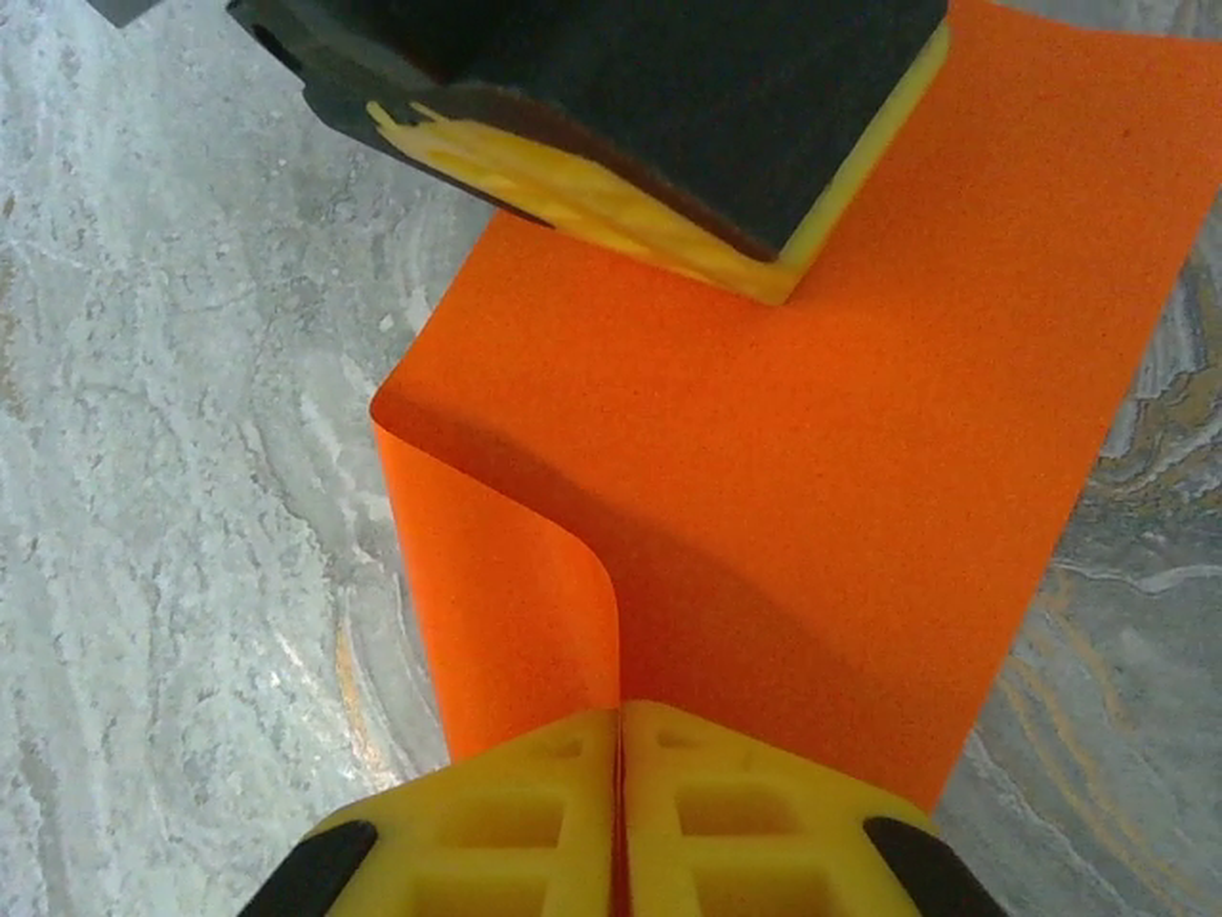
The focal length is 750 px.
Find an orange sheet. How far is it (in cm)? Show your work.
Pixel: (778, 524)
Edge pixels: (483, 240), (1071, 507)
Apparent span = sqrt((1071 - 483)^2 + (507 - 240)^2) = 646 px
Actual span: about 9.9 cm
Distance from the camera = focal length * actual span / apparent span = 750 * 9.9 / 646 = 11.5 cm
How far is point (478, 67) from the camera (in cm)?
5.7
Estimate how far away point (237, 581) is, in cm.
12.4
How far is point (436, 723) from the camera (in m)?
0.113
